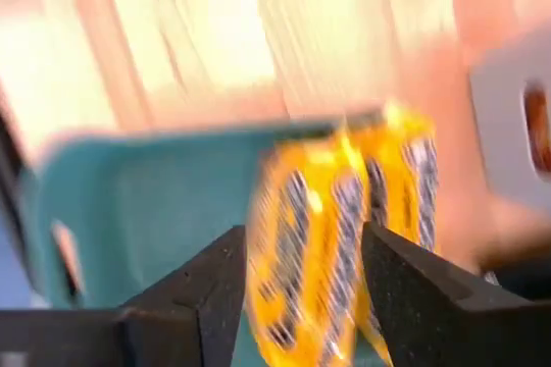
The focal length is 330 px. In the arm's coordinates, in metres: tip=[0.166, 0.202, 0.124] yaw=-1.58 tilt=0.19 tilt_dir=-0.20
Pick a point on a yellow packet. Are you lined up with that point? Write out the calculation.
Yellow packet: at (330, 234)
Spot straight below the gripper: (278, 177)
Gap right in the image ~ 0.021 m
Gap up in the image ~ -0.018 m
Image right, in the arm's axes = (cos(yaw), sin(yaw)) = (cos(-1.58), sin(-1.58)) = (-0.009, -1.000)
Image up, in the arm's axes = (-sin(yaw), cos(yaw)) = (1.000, -0.009)
Move = gap right * image right + gap up * image up = 0.021 * (-0.009, -1.000) + (-0.018) * (1.000, -0.009) = (-0.018, -0.021) m
Target = tip + move = (0.166, 0.202) + (-0.018, -0.021) = (0.148, 0.181) m
Distance to move = sqrt((-0.018)**2 + (-0.021)**2) = 0.028 m
Lined up (within 0.02 m)? 0.028 >= 0.02, so no
